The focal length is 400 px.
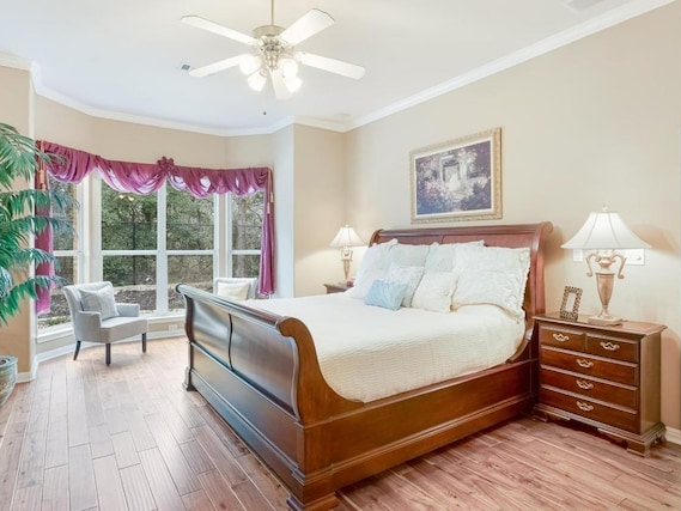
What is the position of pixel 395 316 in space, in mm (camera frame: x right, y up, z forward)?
(405, -448, 2958)

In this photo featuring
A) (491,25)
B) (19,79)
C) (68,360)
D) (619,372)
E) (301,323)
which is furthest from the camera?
(68,360)

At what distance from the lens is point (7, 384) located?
10.7 ft

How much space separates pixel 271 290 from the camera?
5.73m

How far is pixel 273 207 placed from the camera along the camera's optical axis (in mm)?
5765

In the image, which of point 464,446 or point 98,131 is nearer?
point 464,446

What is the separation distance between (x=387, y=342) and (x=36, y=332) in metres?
4.07

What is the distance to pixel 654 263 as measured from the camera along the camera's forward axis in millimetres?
2751

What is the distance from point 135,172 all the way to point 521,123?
180 inches

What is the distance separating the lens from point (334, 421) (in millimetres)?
2043

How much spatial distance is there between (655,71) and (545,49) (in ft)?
2.86

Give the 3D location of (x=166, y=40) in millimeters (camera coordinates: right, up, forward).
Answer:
(-1411, 1752, 3290)

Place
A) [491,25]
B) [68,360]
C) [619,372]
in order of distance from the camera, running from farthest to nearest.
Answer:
[68,360], [491,25], [619,372]

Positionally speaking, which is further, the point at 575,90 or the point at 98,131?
the point at 98,131

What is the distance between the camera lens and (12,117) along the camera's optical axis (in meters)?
3.68

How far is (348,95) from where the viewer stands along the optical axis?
4523mm

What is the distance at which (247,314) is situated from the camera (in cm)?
235

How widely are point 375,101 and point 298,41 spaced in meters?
2.51

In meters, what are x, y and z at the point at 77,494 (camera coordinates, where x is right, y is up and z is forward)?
(-1.37, -1.25, 2.11)

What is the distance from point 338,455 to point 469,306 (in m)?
1.61

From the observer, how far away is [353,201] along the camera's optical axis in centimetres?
557

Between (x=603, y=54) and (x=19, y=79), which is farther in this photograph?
(x=19, y=79)

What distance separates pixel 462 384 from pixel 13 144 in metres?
3.87
